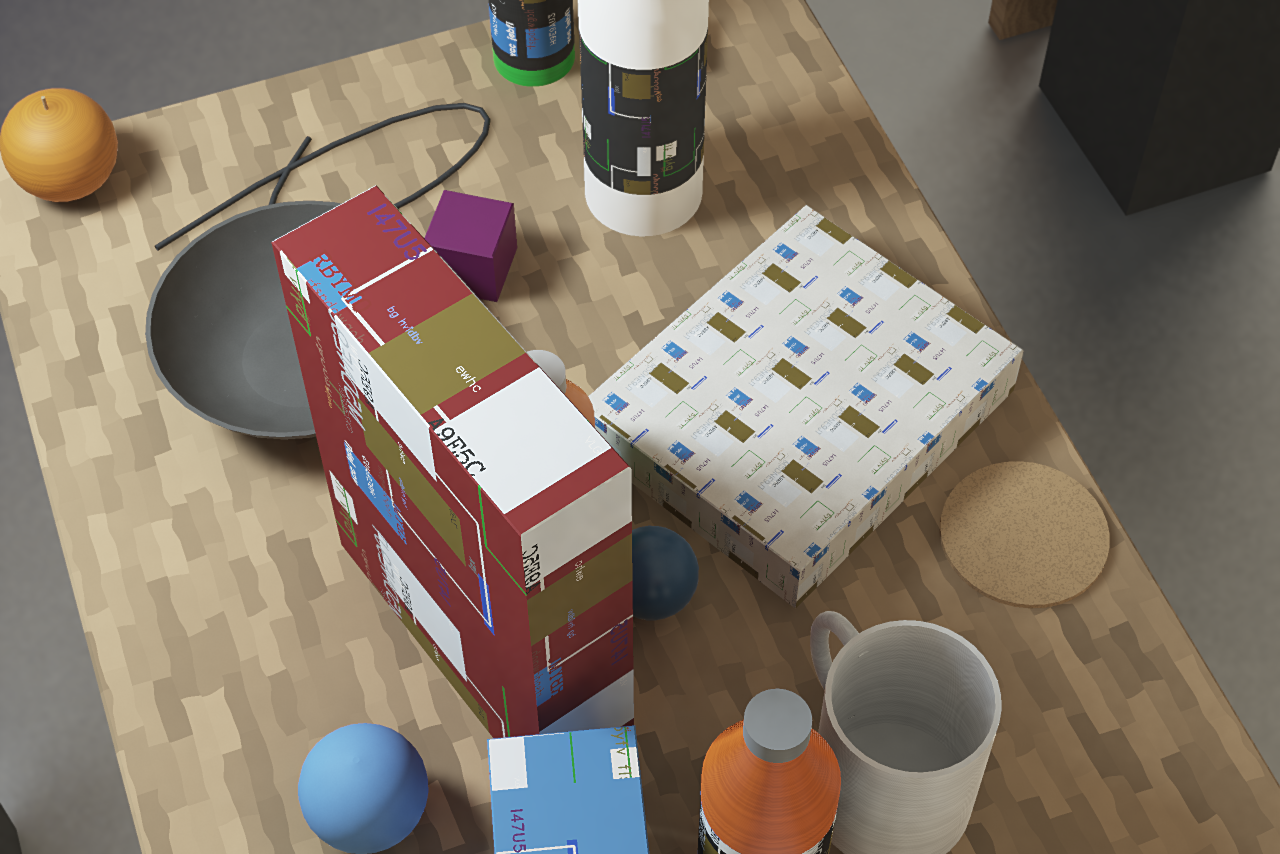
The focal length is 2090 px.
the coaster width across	10 cm
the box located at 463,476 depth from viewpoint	91 cm
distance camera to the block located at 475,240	127 cm
